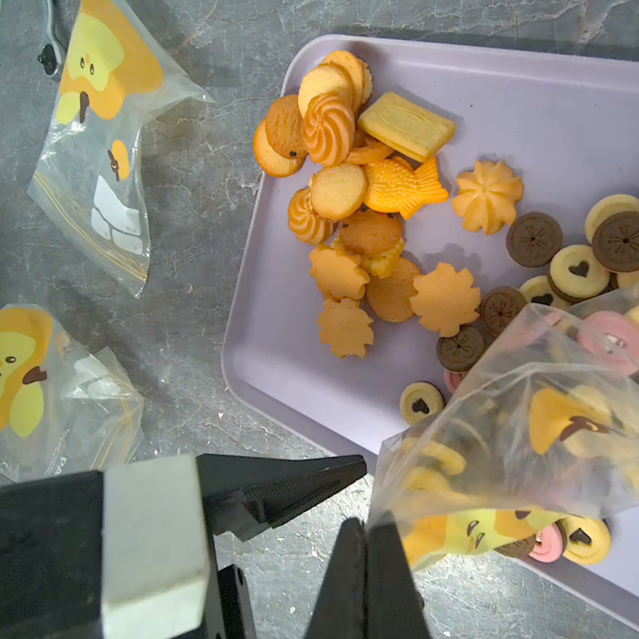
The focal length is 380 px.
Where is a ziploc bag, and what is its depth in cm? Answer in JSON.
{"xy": [122, 81], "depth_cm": 29.7}
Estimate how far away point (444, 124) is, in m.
0.25
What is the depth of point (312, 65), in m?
0.29
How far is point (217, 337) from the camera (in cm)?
34.6
